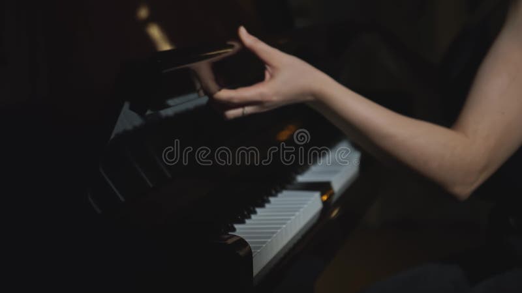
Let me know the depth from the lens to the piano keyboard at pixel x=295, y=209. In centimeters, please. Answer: Looks like 196 cm.
